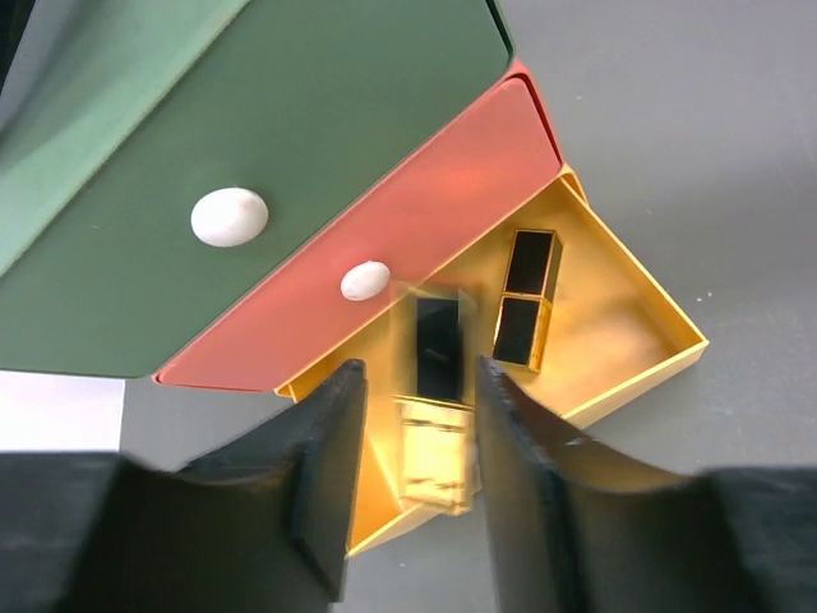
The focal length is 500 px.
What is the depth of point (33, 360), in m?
0.162
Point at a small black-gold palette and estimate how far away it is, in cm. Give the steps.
Pixel: (526, 300)
Opposite edges: (515, 365), (539, 230)
Size in pixels = sqrt((539 - 515)^2 + (365 - 230)^2) = 137 px
Physical size: about 7.2 cm
Depth = focal length * physical size / size in pixels = 500 * 7.2 / 137 = 26.3 cm
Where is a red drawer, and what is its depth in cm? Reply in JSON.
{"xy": [494, 156], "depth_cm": 18.1}
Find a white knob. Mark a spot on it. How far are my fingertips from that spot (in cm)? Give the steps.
Where the fingertips would meet: pixel (418, 371), depth: about 14.9 cm
White knob: pixel (227, 217), depth: about 13.8 cm
Forward = object depth - fingertip depth = 13.8 - 14.9 = -1.1 cm
Right of the fingertips: about -5.3 cm
Down from the fingertips: about -4.4 cm
Distance = sqrt(forward^2 + right^2 + down^2) = sqrt((-1.1)^2 + (-5.3)^2 + (-4.4)^2) = 7.0 cm
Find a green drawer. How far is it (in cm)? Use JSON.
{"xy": [299, 107], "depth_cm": 12.8}
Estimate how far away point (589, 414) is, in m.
0.220
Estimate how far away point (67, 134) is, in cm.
13.6
